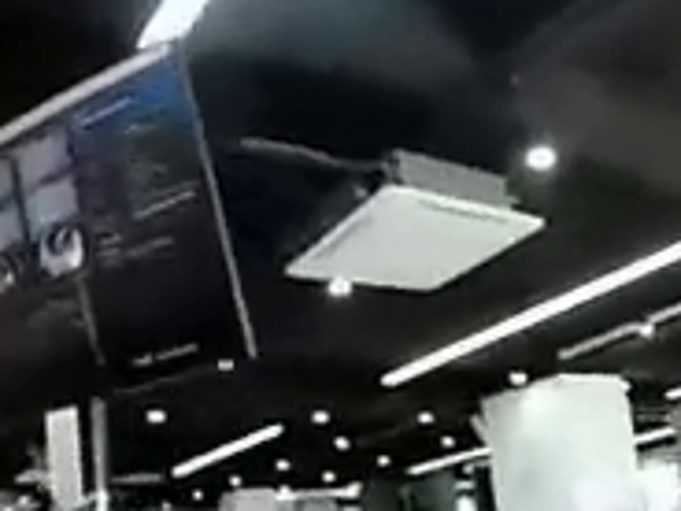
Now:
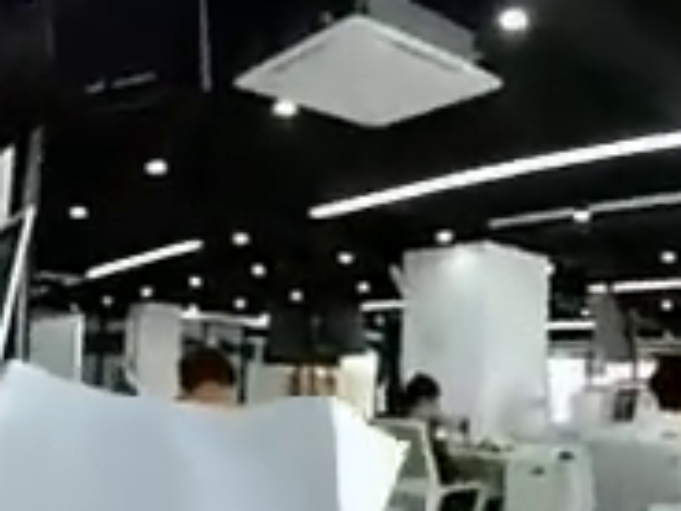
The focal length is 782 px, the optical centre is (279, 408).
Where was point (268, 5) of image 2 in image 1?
[303, 195]
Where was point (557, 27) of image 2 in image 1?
[582, 153]
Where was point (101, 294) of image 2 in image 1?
[191, 489]
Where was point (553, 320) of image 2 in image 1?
[638, 434]
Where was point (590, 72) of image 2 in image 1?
[624, 186]
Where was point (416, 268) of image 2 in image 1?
[495, 414]
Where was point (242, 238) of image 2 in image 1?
[321, 417]
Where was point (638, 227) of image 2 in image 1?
out of view
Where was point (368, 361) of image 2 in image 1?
out of view
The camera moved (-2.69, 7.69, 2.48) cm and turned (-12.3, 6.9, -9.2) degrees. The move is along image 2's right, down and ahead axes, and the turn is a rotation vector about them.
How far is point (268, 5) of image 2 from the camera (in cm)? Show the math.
Same point in image 1: (303, 195)
Lens distortion: too large to triangulate
Estimated depth ≈ 313.4 cm
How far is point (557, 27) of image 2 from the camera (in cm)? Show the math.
Same point in image 1: (582, 153)
Lens distortion: too large to triangulate
Estimated depth ≈ 319.3 cm
